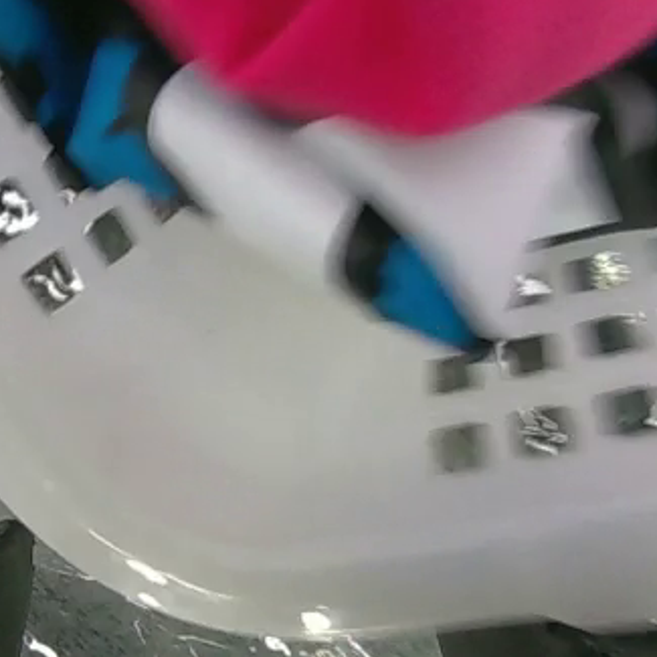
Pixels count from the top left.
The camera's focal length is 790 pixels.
For alignment with the pink cloth at (417, 37), the direction of travel is right.
The distance between the camera and the pink cloth at (417, 37) comes out to 0.06 metres.
